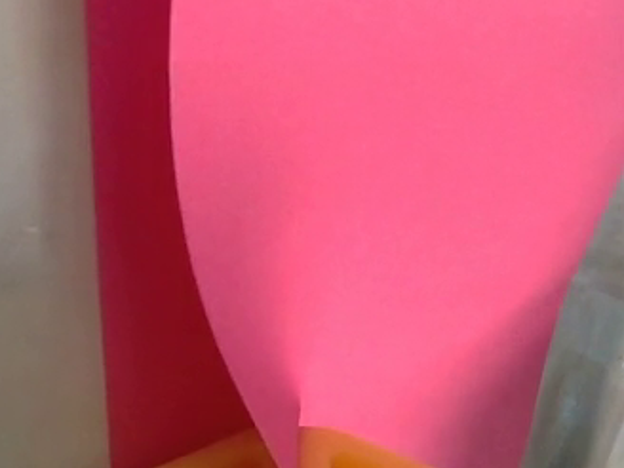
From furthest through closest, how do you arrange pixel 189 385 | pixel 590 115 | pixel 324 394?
pixel 590 115 > pixel 324 394 > pixel 189 385

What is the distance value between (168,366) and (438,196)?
0.050 meters

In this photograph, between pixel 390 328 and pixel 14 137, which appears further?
pixel 390 328

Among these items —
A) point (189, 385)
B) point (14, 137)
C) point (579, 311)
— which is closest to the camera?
point (14, 137)

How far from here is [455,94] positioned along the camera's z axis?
0.352ft

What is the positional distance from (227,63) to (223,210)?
15 millimetres

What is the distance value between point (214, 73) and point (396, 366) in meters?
0.058

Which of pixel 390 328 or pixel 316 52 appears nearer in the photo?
pixel 316 52

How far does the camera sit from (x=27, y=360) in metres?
0.068

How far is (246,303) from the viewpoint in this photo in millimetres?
86

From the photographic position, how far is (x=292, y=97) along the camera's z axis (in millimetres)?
83

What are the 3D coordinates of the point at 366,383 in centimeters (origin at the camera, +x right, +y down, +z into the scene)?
(0.8, 2.1, 11.0)

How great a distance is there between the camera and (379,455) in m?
0.083

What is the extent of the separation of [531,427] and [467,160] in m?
0.091

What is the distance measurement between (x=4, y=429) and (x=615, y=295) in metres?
0.181

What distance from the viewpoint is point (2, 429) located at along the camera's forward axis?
6.8 centimetres

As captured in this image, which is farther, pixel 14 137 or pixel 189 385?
pixel 189 385

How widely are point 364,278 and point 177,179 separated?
3.7 centimetres

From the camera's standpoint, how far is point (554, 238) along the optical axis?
144 millimetres

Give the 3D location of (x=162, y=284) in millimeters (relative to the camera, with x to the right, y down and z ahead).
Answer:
(-15, 5, 76)

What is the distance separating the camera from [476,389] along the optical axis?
13.7 cm

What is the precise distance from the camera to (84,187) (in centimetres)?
6.8

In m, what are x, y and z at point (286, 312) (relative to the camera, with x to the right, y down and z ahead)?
(-0.003, 0.009, 0.092)
